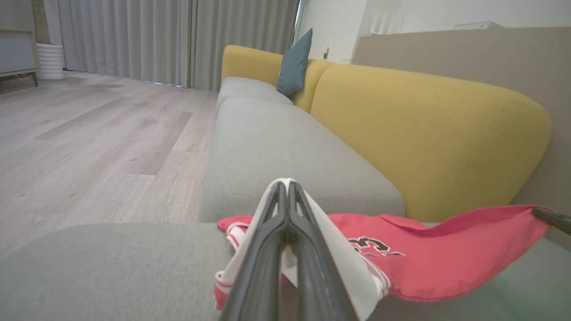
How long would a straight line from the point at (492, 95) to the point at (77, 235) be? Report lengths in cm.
88.3
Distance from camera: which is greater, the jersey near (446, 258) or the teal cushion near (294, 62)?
teal cushion
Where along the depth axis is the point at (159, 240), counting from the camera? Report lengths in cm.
29.9
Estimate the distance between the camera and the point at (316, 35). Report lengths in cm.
239.7
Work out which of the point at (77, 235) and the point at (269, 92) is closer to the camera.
point at (77, 235)
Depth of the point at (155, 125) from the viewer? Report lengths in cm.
165.3
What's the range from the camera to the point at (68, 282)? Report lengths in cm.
22.0
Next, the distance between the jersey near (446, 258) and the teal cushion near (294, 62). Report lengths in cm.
173.1
